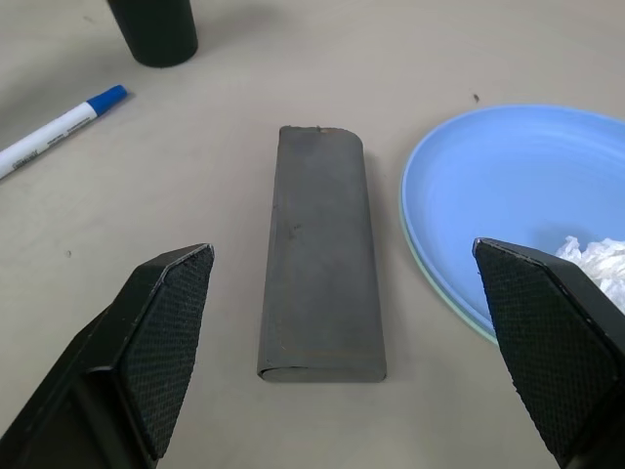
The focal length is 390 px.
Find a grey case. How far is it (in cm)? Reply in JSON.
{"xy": [322, 321], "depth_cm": 19.0}
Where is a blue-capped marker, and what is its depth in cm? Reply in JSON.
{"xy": [22, 151], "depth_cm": 28.1}
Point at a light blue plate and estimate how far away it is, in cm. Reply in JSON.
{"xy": [530, 176], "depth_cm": 25.7}
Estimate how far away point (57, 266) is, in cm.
23.7
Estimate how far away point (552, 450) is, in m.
0.070
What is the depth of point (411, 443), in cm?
17.3
